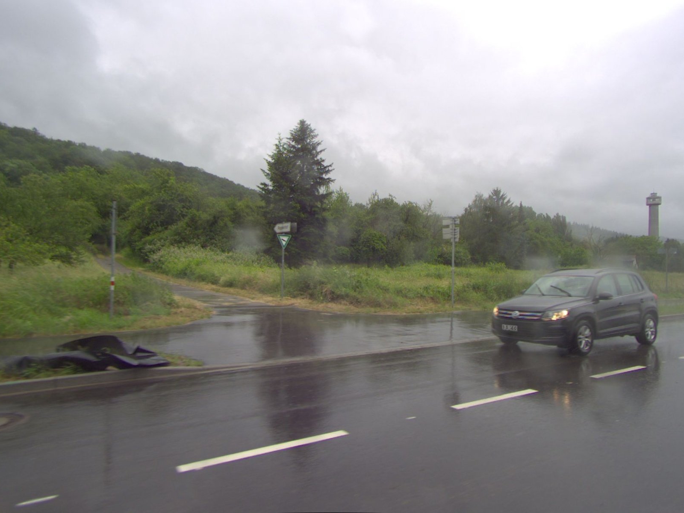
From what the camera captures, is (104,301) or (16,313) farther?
(104,301)

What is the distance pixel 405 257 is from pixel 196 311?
178ft

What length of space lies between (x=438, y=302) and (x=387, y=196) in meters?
53.1

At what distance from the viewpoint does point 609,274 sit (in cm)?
931

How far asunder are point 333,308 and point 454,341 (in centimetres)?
514

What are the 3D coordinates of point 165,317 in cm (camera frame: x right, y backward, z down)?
(-464, -1096, 154)

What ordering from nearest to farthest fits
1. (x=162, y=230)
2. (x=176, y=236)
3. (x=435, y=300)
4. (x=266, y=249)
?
(x=435, y=300)
(x=176, y=236)
(x=162, y=230)
(x=266, y=249)

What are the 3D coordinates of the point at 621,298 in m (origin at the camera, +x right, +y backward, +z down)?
(5.87, -8.96, 0.85)

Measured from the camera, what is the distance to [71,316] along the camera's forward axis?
9122 millimetres

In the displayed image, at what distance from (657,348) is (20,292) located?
47.8 feet

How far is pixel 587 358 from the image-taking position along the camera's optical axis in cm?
824

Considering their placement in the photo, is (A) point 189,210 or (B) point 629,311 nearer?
(B) point 629,311

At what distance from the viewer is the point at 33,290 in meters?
9.52

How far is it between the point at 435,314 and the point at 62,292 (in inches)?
540

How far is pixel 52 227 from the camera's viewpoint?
26.1m

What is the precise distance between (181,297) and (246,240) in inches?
1521

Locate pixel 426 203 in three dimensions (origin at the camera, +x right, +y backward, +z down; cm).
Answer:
(1519, -7679, -928)

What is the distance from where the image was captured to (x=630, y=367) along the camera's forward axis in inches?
277

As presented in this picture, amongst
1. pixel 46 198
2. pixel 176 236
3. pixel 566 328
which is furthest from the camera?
pixel 176 236

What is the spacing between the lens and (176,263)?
33.3 metres

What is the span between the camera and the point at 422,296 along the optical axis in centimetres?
1789

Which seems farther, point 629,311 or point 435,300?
point 435,300

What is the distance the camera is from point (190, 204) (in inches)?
1997
